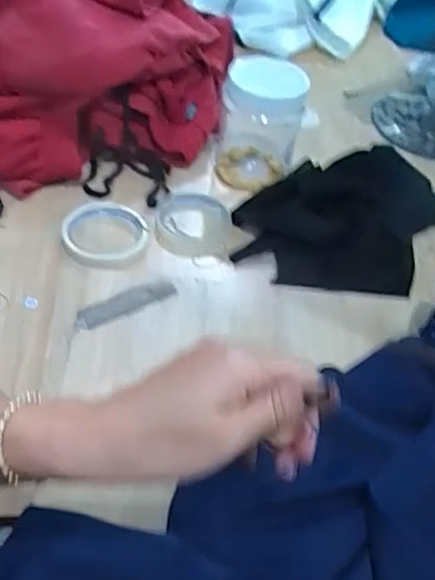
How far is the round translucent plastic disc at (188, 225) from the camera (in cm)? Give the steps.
Edge pixels: (154, 225), (231, 225)
True size ≈ 9.0 cm
Size in pixels = 231 − 154 = 77 px
Focal length ≈ 550 px
Distance from the camera = focal length × true size / size in pixels = 550 × 9.0 / 77 = 64.3 cm
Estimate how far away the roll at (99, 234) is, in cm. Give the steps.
Edge pixels: (60, 234), (150, 234)
True size ≈ 9.9 cm
Size in pixels = 150 − 60 = 90 px
Distance from the camera = focal length × true size / size in pixels = 550 × 9.9 / 90 = 60.5 cm
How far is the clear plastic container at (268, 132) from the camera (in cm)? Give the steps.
Edge pixels: (274, 57), (245, 191)
True size ≈ 16.9 cm
Size in pixels = √((274 − 245)² + (191 − 57)²) = 137 px
Distance from the camera = focal length × true size / size in pixels = 550 × 16.9 / 137 = 67.8 cm
